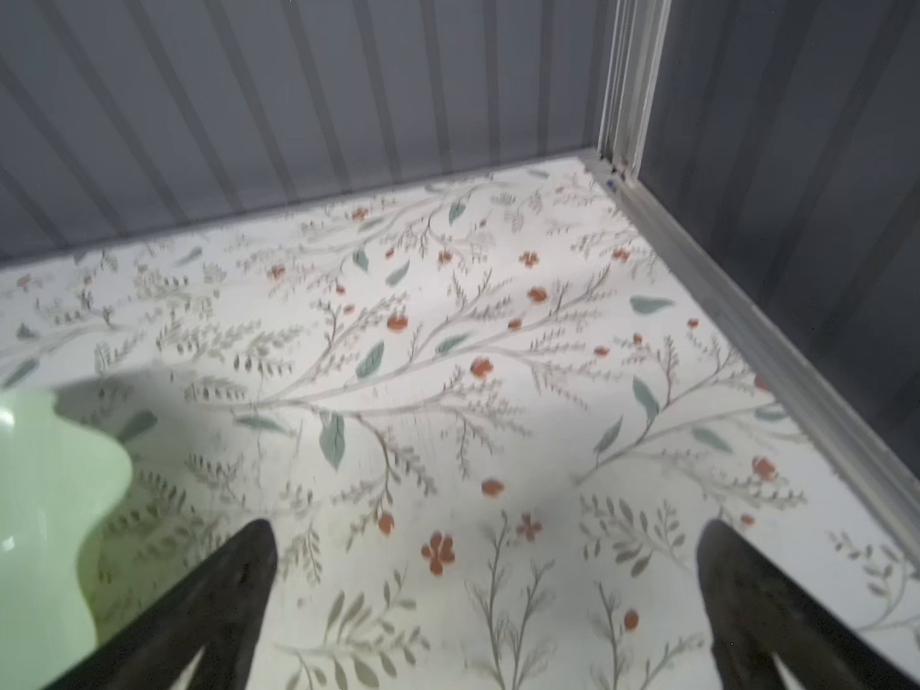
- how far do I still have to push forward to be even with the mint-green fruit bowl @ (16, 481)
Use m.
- Approximately 0.090 m
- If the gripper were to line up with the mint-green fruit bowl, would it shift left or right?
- Left
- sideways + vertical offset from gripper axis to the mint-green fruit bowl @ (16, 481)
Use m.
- 0.231 m to the left, 0.080 m down
